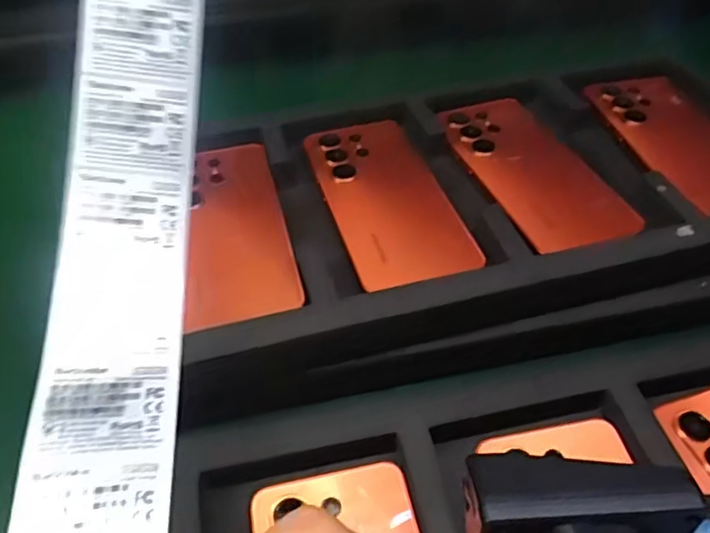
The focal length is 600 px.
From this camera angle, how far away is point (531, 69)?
50.6cm

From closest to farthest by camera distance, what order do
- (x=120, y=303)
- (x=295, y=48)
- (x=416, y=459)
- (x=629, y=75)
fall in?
(x=120, y=303) < (x=416, y=459) < (x=629, y=75) < (x=295, y=48)

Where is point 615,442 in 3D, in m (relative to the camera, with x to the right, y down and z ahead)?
(0.135, 0.092, 0.314)

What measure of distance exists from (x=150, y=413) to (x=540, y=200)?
289 millimetres

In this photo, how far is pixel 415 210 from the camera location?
0.398 m

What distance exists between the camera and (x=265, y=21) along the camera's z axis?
124.9cm

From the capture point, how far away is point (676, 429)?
1.034 ft

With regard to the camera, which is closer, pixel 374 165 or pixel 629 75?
pixel 374 165

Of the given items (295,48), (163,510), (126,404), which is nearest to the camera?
(163,510)

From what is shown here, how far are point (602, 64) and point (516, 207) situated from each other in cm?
18.6

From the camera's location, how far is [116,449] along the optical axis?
188mm

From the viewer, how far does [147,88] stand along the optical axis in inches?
9.38

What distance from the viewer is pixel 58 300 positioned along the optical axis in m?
0.215

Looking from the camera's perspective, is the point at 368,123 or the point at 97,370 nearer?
the point at 97,370

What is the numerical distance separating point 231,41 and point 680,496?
4.075 feet

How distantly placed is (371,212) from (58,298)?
222 millimetres

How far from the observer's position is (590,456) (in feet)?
1.007

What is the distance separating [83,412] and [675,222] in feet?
1.091

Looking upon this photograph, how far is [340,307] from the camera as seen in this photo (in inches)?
13.16

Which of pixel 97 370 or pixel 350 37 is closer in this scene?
pixel 97 370

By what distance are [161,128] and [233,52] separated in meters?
1.102

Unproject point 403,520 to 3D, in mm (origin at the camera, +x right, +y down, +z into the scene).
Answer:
(23, 121, 287)

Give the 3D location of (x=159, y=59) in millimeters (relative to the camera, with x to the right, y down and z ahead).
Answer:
(-77, -82, 239)
